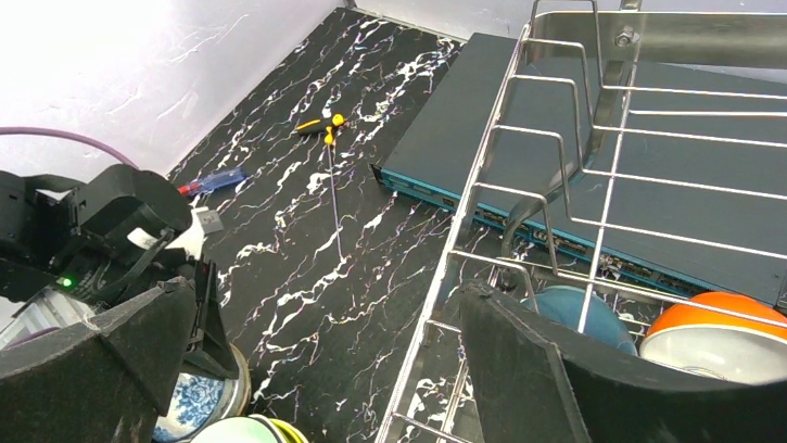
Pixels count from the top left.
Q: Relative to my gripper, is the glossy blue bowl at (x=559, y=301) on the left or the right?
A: right
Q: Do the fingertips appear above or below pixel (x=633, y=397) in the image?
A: In the image, the fingertips are above pixel (x=633, y=397).
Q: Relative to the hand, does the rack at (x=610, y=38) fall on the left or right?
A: From what I can see, right.
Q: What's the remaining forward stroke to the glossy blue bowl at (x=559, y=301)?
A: 12.7 cm more.
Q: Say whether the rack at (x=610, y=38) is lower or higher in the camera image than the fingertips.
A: In the camera image, the rack at (x=610, y=38) appears higher than the fingertips.
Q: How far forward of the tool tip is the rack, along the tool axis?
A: Approx. 14.6 cm.
